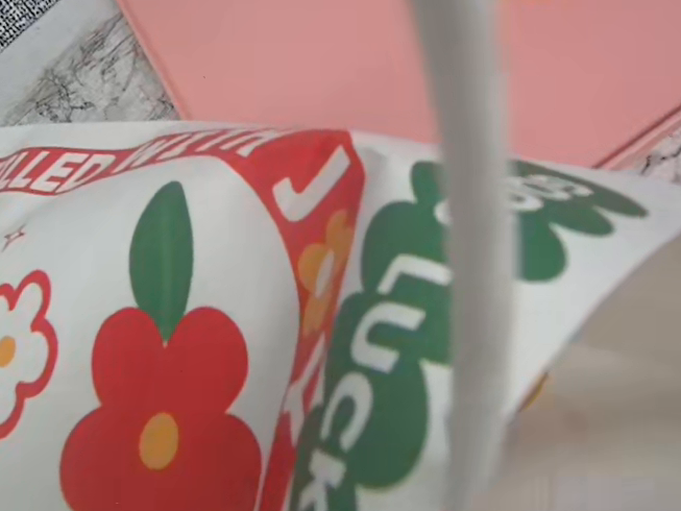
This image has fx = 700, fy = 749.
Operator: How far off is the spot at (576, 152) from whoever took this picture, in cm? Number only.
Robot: 29.6
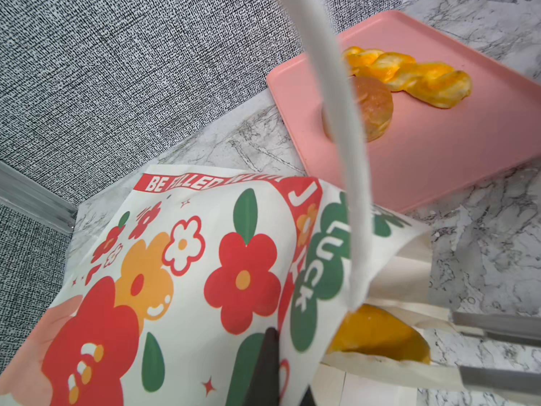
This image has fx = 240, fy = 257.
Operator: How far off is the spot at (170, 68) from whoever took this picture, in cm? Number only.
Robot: 45.1
